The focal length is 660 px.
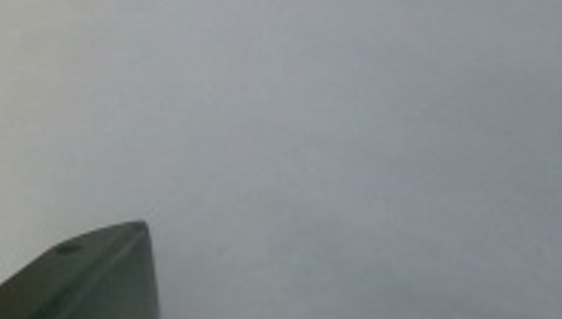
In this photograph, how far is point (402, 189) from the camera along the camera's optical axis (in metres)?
0.13

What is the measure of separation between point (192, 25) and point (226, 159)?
40 millimetres

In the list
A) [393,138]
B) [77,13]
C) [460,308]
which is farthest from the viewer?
[77,13]

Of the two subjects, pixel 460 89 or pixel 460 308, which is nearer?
pixel 460 308

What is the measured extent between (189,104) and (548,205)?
8.2cm

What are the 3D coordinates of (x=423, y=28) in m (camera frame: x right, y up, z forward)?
(0.032, 0.029, 0.147)

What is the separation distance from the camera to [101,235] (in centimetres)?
9.4

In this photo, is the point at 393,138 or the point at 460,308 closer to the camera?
the point at 460,308

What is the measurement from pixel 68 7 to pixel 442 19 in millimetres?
97

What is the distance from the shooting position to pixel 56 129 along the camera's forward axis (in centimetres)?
16.5

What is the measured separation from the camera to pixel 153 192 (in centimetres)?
14.7

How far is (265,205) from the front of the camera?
137mm

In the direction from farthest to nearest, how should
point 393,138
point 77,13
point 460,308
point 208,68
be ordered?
point 77,13 → point 208,68 → point 393,138 → point 460,308

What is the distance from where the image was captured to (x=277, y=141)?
0.14 metres

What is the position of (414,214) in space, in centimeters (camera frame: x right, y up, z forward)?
(2.6, -1.1, 12.6)

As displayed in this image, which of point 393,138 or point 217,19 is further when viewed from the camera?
point 217,19

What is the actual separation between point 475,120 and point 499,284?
3.6 centimetres

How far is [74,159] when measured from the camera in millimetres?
159

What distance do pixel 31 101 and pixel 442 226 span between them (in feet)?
0.34

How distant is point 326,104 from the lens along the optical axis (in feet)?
0.48

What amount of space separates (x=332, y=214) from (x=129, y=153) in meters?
0.05

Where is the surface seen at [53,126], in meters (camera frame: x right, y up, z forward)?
(-0.051, 0.007, 0.166)

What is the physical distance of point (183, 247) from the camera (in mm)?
139
